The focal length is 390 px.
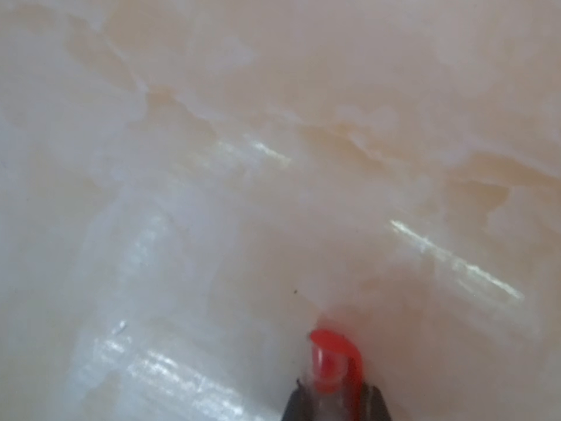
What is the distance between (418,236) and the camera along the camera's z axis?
0.090 m

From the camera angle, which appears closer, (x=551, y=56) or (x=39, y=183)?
(x=551, y=56)

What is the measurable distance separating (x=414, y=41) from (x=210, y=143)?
51 millimetres

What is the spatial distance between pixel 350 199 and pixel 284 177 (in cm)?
1.6

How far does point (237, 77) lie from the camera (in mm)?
89

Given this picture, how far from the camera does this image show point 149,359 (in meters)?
0.105

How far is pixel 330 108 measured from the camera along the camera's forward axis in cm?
8.7

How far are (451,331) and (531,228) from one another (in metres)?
0.030

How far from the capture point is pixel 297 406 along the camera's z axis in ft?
0.282

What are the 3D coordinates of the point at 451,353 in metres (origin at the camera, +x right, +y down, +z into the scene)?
(0.042, 0.033, 0.094)

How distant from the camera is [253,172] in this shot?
0.093 metres

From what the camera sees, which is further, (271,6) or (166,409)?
(166,409)

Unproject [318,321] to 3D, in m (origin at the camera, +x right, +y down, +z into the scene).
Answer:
(0.010, 0.025, 0.097)

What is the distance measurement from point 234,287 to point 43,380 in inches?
2.12

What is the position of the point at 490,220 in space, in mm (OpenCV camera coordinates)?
(49, 2, 87)

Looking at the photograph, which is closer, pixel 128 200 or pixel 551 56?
pixel 551 56

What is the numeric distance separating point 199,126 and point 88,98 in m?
0.026

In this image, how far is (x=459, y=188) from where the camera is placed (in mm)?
86

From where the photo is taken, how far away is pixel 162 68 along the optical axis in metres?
0.091

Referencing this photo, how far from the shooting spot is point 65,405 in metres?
0.111
